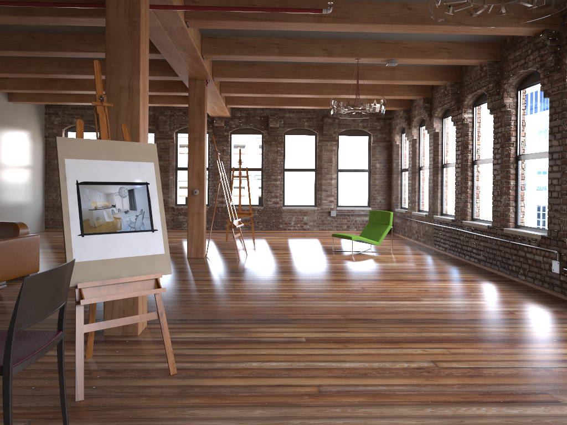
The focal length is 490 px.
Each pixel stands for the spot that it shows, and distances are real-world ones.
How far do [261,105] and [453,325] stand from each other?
7.90 meters

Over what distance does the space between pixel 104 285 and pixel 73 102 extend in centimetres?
932

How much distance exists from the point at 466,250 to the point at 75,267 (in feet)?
22.9

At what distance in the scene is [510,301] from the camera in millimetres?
5477

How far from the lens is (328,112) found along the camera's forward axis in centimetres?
1336

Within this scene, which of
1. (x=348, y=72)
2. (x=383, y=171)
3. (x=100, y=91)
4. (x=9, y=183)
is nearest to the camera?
(x=100, y=91)

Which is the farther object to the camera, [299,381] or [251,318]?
[251,318]

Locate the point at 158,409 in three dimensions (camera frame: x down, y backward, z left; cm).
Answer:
(124, -276, 71)

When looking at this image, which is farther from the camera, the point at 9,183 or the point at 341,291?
the point at 9,183

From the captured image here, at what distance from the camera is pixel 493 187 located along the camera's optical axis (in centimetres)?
741

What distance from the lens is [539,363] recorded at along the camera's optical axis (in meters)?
3.55

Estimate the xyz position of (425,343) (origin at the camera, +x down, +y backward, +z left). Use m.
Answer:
(1.24, -3.96, -1.15)

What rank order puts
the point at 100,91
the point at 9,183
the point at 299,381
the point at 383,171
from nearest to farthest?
1. the point at 299,381
2. the point at 100,91
3. the point at 9,183
4. the point at 383,171

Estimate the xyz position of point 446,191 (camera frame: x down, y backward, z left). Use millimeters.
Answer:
(27, -9779, -3251)

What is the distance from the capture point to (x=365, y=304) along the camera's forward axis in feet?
17.3

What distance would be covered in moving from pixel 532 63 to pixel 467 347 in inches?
163

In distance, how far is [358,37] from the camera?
6.98 meters

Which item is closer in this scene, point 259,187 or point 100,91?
point 100,91

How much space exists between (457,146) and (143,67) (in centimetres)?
636

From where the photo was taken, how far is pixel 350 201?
536 inches

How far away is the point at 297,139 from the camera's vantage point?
13.6m

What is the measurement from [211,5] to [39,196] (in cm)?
943

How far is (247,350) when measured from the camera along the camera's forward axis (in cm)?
376
